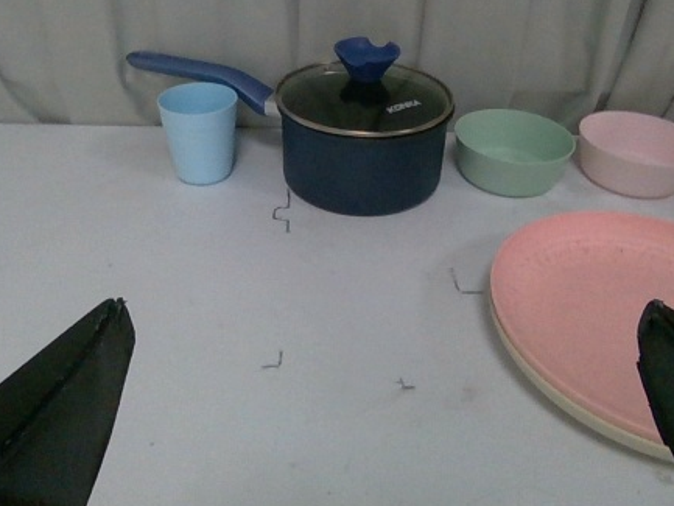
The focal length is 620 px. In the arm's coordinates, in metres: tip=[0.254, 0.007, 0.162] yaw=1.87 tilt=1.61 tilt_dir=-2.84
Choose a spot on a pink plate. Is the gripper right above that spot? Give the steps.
Pink plate: at (628, 296)
Where the gripper would land: below the picture
Offset right in the picture: about 0.239 m
Offset up in the picture: about 0.297 m
Picture right, in the arm's axes = (cos(yaw), sin(yaw)) = (cos(1.87), sin(1.87)) = (-0.295, 0.956)
Picture up, in the arm's axes = (-sin(yaw), cos(yaw)) = (-0.956, -0.295)
Move = offset right * picture right + offset up * picture up = 0.239 * (-0.295, 0.956) + 0.297 * (-0.956, -0.295) = (-0.354, 0.141) m
Goal = tip + move = (0.254, 0.007) + (-0.354, 0.141) = (-0.100, 0.148) m
Length of the move = sqrt((-0.354)^2 + 0.141^2) = 0.381 m
Lined up (within 0.02 m)? 0.381 >= 0.02, so no
